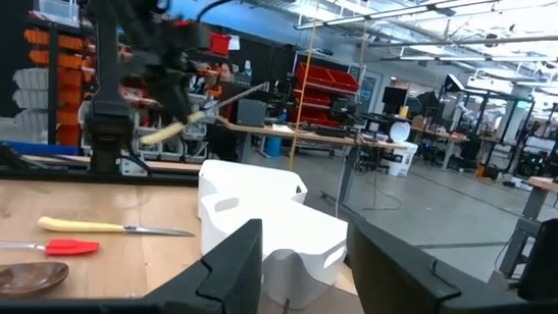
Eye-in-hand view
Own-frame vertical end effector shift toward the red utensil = down
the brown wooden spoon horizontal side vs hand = left
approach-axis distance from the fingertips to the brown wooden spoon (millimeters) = 179
